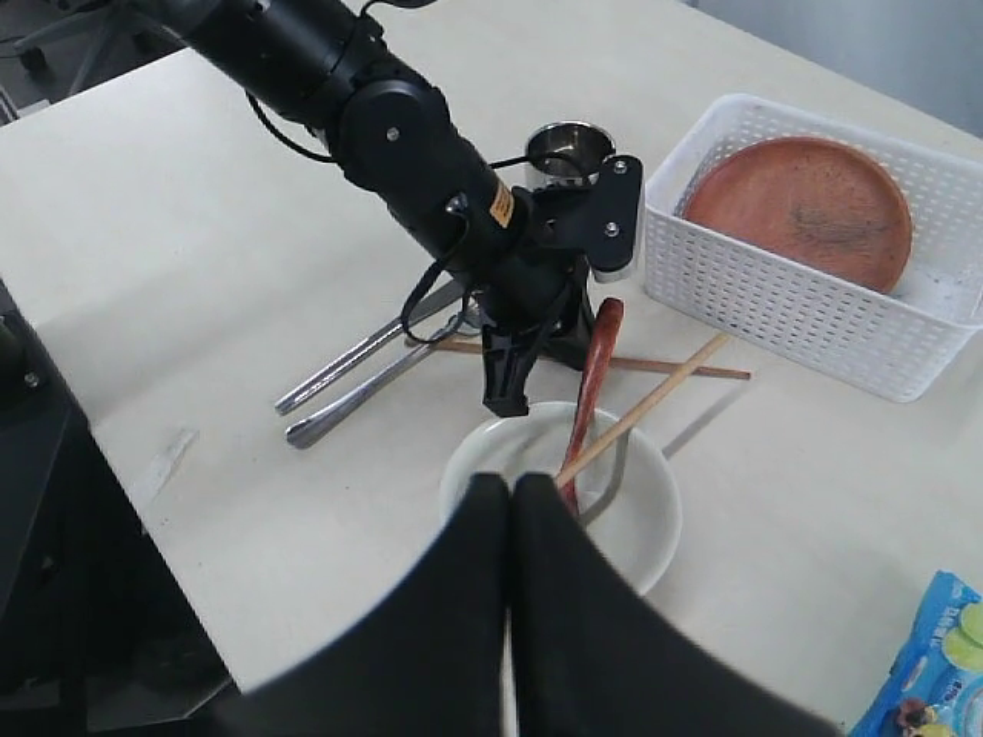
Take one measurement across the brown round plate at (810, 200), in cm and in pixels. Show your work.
Real size ≈ 13.7 cm
Edges: (719, 164), (911, 237)
Size in pixels = √((911 - 719)² + (237 - 164)²) = 205 px
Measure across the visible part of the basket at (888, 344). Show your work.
Real size ≈ 16.6 cm
Edges: (784, 354), (852, 128)
Size in pixels = √((852 - 784)² + (354 - 128)²) = 236 px
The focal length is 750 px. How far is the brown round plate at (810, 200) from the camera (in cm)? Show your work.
Distance from the camera = focal length · real size / size in pixels = 750 · 13.7 / 205 = 50.1 cm
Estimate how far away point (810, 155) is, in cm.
54.5
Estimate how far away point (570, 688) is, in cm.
6.2
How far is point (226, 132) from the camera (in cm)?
72.3
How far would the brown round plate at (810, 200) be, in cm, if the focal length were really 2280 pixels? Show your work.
Distance from the camera = focal length · real size / size in pixels = 2280 · 13.7 / 205 = 152.4 cm
